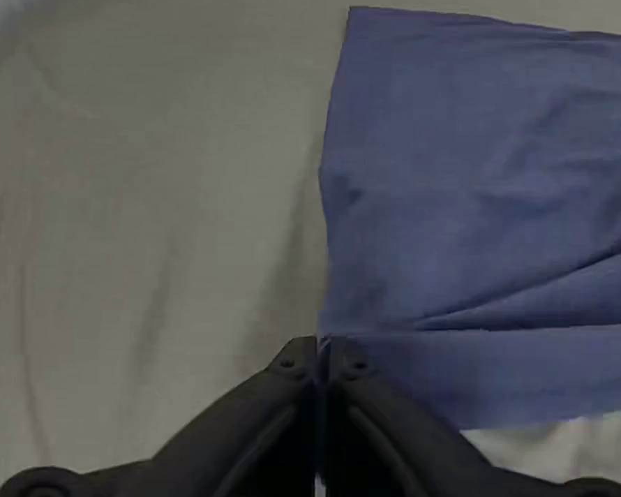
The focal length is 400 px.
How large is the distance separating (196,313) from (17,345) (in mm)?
136

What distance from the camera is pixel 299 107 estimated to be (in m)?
0.319

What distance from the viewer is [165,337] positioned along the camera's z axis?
21.6 cm

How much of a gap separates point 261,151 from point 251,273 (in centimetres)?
10.4

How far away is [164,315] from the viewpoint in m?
0.224

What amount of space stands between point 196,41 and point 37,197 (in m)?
0.262

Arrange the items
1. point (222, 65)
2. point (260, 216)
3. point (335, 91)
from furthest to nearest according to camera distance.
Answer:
point (222, 65) > point (335, 91) > point (260, 216)

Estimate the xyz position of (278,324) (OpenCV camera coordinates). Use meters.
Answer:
(-0.018, 0.042, 0.217)

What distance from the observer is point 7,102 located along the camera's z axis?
1.295 ft

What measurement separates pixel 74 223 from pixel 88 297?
0.070m

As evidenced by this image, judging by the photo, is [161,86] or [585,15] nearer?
[161,86]

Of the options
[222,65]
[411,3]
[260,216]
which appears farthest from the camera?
[411,3]

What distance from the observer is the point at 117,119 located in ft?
1.107

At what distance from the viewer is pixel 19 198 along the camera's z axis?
293mm

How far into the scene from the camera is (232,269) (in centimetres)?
23.8

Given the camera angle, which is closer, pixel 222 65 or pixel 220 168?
pixel 220 168

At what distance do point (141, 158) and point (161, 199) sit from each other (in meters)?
0.056

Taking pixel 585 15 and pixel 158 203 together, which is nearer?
pixel 158 203

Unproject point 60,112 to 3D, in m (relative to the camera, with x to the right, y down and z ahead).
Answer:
(-0.275, -0.136, 0.359)

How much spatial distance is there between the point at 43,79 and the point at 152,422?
465 mm

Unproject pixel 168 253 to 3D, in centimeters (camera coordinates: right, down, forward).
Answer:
(-9.2, 0.5, 24.8)

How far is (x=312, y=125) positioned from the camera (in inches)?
11.97

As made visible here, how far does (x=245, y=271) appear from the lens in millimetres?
237
